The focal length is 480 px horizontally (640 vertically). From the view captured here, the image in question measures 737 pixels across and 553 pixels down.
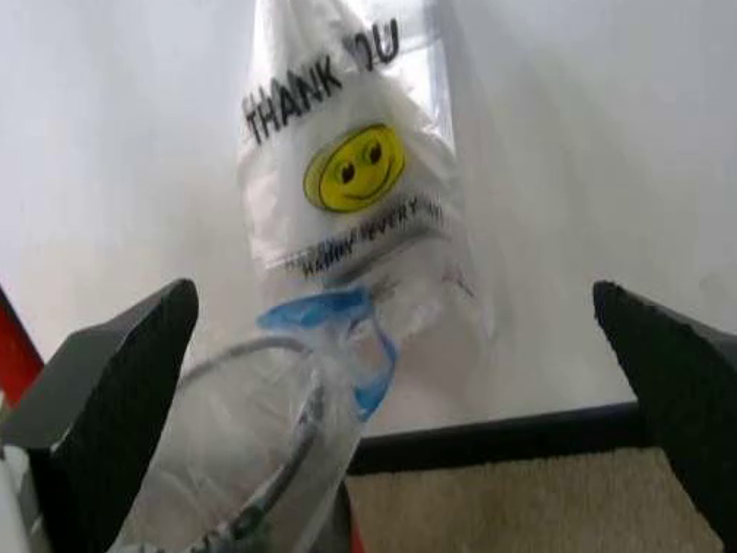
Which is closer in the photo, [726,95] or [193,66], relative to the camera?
[726,95]

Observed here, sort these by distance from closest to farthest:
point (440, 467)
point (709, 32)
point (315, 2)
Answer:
1. point (709, 32)
2. point (315, 2)
3. point (440, 467)

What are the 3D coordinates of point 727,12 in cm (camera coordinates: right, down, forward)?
(30.0, -16.5, 41.1)

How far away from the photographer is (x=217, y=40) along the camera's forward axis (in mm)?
557

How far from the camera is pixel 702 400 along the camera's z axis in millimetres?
90

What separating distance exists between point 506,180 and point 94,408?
0.488 meters

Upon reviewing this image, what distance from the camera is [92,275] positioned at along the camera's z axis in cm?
77.9

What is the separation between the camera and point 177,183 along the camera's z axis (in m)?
0.653

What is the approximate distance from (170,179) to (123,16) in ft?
0.535

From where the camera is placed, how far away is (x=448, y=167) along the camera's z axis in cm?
43.5

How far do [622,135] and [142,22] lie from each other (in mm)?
555

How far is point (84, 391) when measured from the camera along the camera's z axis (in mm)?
77

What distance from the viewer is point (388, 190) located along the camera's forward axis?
0.532m

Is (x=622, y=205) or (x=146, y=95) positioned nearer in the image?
(x=622, y=205)

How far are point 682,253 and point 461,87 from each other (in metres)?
0.255

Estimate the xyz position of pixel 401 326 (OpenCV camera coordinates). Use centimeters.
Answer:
(3.9, 4.6, 57.7)

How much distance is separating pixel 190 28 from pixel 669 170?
53.1 cm

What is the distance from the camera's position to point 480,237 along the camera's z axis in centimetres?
54.8

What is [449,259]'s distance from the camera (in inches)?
20.59

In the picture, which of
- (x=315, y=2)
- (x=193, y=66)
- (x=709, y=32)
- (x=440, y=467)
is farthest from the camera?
(x=440, y=467)

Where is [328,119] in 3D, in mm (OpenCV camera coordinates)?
(-45, -128, 515)

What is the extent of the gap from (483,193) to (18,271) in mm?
837

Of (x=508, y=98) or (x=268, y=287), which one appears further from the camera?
(x=268, y=287)
